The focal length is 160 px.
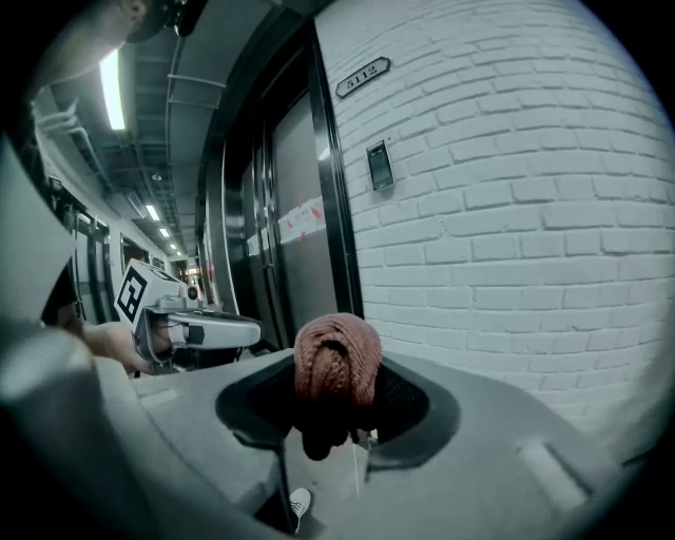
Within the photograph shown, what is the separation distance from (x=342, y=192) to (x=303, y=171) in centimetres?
62.7

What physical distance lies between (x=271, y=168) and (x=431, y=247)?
4.823 feet

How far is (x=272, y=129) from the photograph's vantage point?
1.182 meters

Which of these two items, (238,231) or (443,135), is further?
(238,231)

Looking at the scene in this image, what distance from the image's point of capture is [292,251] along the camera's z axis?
1194 millimetres

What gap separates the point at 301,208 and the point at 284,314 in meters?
0.904

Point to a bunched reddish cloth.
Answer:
[339,365]

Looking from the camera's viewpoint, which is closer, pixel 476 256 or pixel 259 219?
pixel 476 256

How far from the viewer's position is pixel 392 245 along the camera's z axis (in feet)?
1.578

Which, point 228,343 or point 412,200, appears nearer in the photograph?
point 228,343

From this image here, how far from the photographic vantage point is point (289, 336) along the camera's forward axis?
1.358 metres

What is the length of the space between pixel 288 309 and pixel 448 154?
1.453 meters

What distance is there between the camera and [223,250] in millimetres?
1922

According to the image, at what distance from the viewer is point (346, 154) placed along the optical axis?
53.0cm

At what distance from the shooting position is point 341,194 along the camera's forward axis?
548mm

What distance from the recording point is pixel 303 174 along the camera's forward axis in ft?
3.204

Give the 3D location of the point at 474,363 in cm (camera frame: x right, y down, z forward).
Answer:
(40.0, 27.6, 34.7)

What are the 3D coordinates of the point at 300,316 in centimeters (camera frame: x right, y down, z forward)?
(-32.0, 38.6, 126.3)
